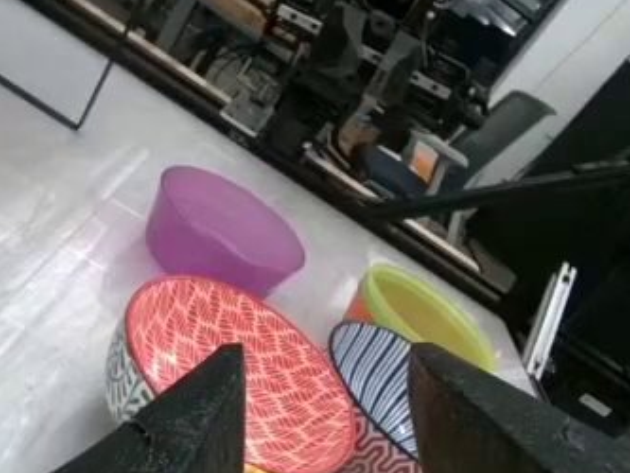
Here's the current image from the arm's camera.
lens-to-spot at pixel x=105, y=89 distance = 25.5in
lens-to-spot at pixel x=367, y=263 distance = 27.7in
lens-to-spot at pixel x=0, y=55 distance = 21.7in
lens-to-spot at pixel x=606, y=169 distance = 29.8in
